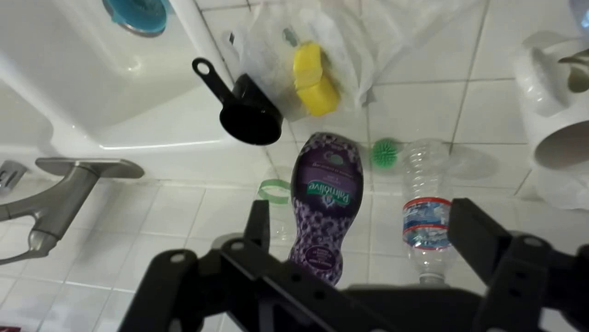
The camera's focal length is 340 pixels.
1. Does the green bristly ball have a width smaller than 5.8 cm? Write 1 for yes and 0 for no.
1
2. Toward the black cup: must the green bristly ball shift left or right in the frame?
left
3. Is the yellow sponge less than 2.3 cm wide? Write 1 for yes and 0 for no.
0
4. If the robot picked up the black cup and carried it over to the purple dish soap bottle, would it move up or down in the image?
down
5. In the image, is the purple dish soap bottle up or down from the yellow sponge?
down
